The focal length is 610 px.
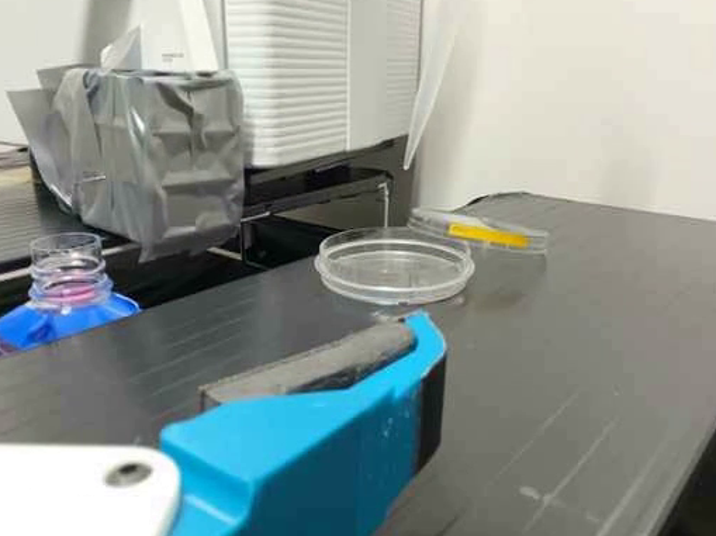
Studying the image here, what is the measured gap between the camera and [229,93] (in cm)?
45.2

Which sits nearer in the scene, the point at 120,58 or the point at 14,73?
the point at 120,58

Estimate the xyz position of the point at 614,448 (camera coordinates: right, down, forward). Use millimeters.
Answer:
(88, 62, 215)

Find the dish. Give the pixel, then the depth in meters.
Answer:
[395,265], 0.393 meters

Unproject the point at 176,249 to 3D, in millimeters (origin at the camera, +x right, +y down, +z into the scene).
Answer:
(-133, -14, 450)

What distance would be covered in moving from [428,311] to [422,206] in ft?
1.607

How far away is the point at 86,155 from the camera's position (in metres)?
0.451

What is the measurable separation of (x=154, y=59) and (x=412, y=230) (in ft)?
0.752

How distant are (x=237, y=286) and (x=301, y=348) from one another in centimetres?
9.2

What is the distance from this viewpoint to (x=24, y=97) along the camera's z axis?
1.647 feet

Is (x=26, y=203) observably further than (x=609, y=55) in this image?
No

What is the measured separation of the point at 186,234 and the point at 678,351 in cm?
32.5

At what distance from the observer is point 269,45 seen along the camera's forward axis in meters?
0.466

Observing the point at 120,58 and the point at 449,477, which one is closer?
the point at 449,477

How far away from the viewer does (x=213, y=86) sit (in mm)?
439

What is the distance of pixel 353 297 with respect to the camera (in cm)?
34.7

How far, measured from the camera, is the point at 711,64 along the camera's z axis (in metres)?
0.590

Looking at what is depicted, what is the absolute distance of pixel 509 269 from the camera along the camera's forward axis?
1.305 ft
